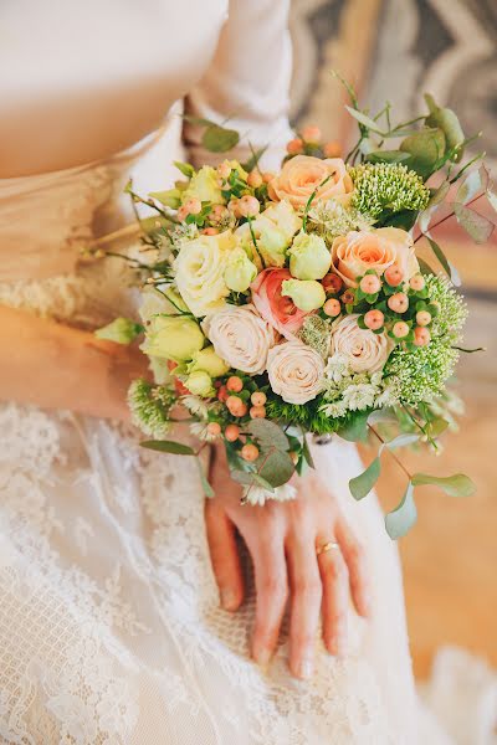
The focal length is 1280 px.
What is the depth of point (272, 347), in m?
0.775
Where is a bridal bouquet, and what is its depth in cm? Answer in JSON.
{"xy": [308, 299], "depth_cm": 75.0}
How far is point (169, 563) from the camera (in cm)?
90.4
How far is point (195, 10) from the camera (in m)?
0.870
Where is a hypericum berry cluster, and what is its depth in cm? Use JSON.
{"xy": [385, 304], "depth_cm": 75.5}
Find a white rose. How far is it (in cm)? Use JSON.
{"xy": [204, 272], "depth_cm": 76.7}
